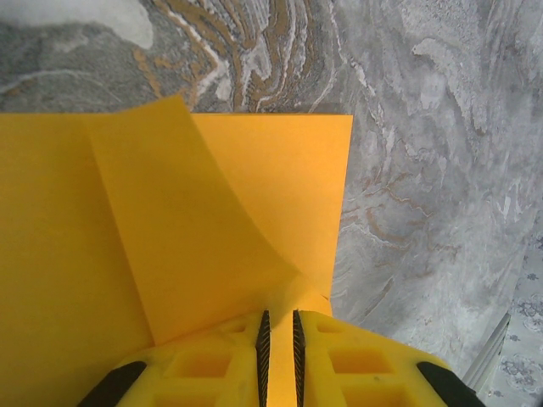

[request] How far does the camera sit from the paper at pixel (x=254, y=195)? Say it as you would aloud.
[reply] Eight centimetres.
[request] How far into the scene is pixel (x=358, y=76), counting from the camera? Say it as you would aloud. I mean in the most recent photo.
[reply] Ten centimetres.
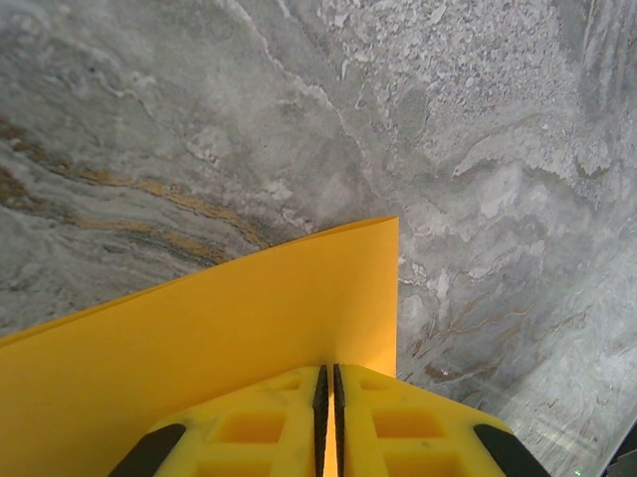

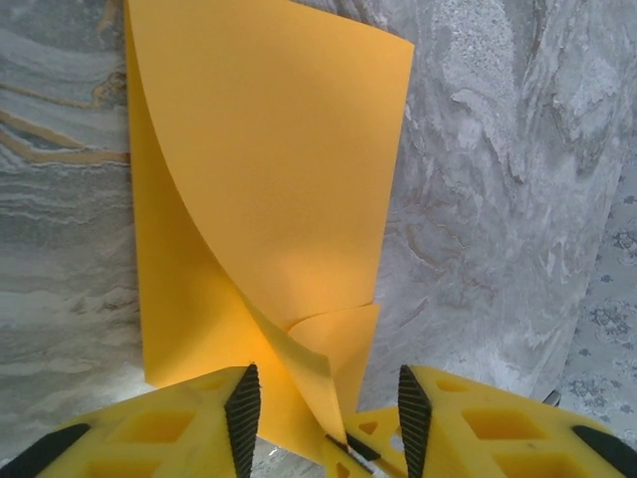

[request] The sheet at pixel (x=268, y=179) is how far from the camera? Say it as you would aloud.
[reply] Eleven centimetres.
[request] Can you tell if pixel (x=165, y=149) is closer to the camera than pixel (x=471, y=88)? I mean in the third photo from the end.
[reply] Yes.
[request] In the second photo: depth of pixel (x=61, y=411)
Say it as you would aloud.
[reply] Six centimetres.
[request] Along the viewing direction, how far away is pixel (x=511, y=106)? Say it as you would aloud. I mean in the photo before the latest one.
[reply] Twelve centimetres.
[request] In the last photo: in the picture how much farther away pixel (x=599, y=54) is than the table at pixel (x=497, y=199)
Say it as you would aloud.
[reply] Eight centimetres.
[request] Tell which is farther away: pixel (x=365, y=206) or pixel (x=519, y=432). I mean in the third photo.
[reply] Pixel (x=365, y=206).
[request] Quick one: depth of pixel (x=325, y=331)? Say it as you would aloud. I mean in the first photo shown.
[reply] Eight centimetres.
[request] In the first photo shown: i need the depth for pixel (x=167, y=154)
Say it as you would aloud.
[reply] Six centimetres.
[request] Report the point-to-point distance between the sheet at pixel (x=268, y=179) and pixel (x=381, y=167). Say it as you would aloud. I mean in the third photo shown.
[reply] Five centimetres.
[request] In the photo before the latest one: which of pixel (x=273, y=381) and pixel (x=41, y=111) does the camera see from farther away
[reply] Pixel (x=273, y=381).
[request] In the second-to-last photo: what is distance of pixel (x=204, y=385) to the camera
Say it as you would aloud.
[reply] Seven centimetres.
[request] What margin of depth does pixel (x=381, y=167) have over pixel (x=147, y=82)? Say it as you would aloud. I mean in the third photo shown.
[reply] Six centimetres.
